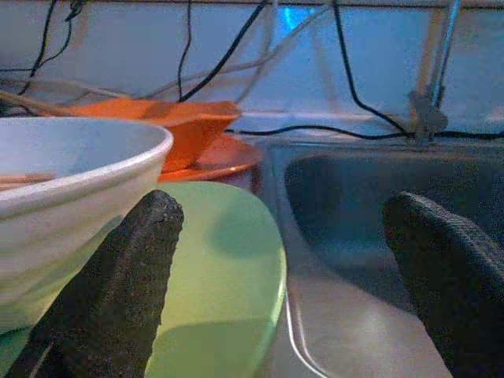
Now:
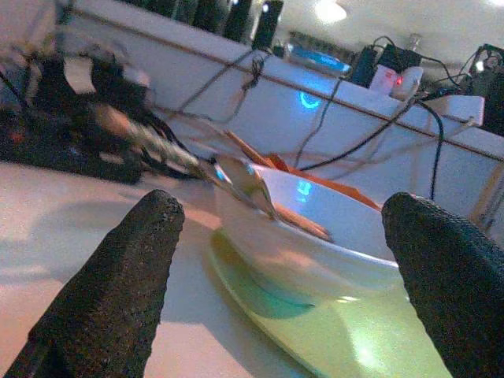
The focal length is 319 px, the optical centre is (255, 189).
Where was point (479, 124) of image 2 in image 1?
out of view
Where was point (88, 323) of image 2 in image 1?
on the gripper
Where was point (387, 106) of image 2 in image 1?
out of view
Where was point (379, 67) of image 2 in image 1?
out of view
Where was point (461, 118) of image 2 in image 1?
out of view
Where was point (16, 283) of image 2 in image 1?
out of view
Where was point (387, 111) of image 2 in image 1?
out of view
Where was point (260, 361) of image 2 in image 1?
out of view
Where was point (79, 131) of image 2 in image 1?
out of view
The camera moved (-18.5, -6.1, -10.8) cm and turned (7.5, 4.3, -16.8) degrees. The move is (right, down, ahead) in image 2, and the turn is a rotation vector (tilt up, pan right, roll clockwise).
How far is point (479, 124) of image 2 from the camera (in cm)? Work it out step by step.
In image 1: out of view, so can't triangulate
Depth ≈ 54.5 cm
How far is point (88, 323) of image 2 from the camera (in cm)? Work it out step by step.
In image 1: it moves with the camera, so can't triangulate
Depth ≈ 5.6 cm
